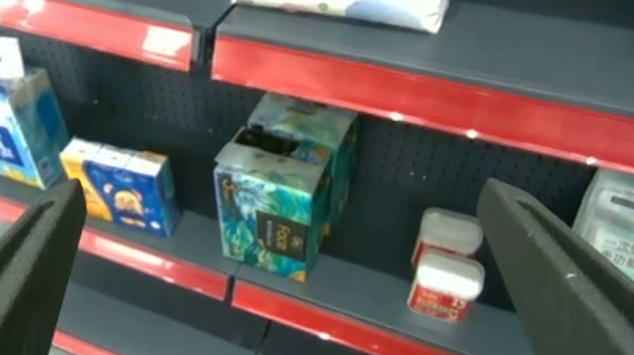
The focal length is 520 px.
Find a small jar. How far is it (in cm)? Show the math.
Location: (447, 286)
Endpoints: (415, 278), (477, 295)
Apparent span = sqrt((477 - 415)^2 + (295 - 278)^2) = 64 px
Physical span ≈ 7.8 cm
Depth = focal length * physical span / apparent span = 520 * 7.8 / 64 = 63.4 cm
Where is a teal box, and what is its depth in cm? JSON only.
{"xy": [7, 109], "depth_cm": 73.4}
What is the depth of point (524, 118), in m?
0.401
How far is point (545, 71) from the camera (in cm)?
41.2
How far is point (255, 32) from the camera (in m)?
0.457
